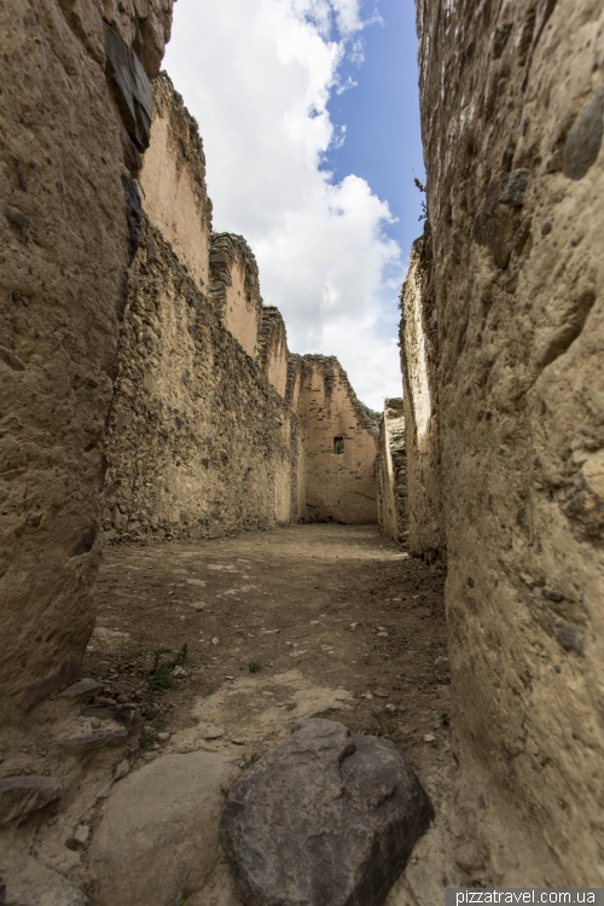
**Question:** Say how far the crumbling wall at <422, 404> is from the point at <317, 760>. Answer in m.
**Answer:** 3.24 metres.

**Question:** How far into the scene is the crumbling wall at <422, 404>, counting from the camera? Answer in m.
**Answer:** 4.54 metres.

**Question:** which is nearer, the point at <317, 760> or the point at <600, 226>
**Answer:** The point at <600, 226>.

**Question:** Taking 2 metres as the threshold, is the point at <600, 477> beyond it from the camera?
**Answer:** No.

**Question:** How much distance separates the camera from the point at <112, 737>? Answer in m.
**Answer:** 1.94 metres.

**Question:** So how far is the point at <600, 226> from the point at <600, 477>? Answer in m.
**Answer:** 0.66 metres.

